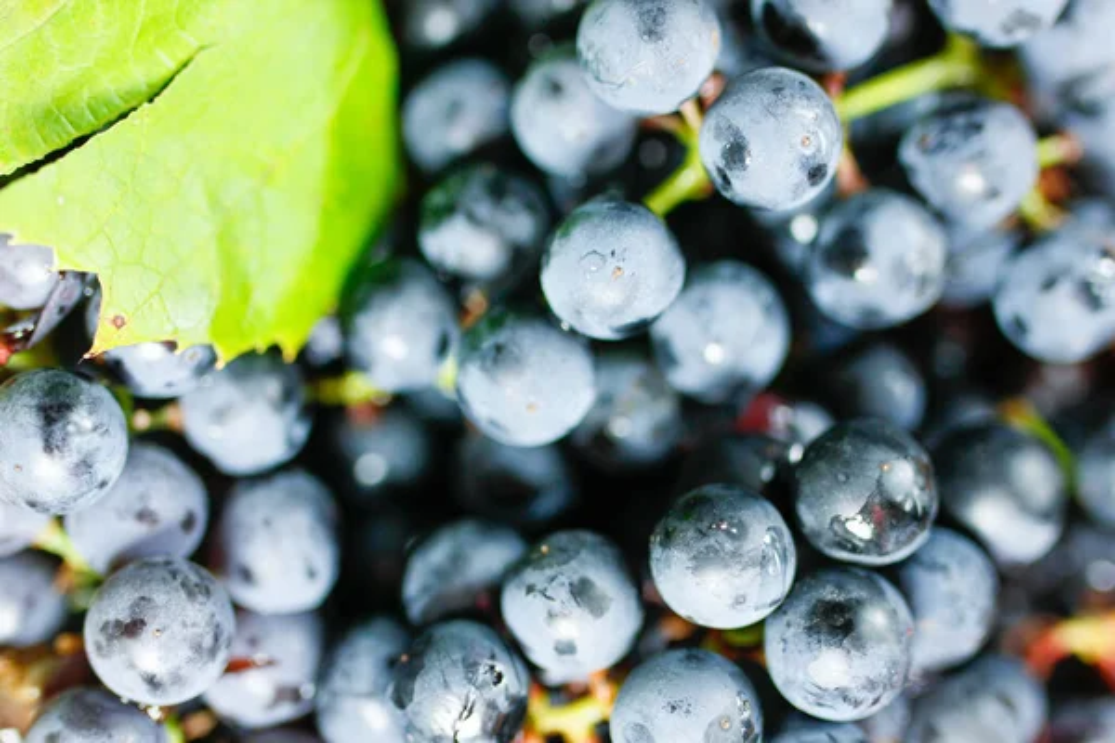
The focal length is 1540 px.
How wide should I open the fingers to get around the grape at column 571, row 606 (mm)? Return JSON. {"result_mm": 14}
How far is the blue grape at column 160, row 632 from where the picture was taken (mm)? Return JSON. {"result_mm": 146}
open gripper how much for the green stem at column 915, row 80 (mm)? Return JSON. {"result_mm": 3}
